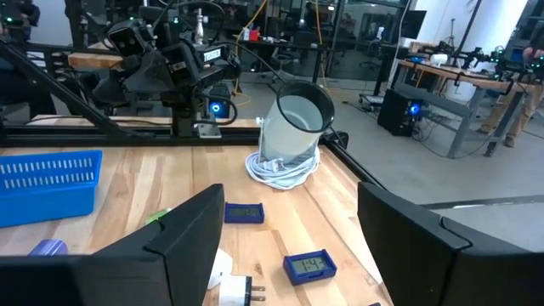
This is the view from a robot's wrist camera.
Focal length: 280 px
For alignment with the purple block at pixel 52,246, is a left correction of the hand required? yes
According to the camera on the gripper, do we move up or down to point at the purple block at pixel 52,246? down
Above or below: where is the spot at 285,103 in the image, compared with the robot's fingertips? above
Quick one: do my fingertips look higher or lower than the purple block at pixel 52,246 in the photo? higher
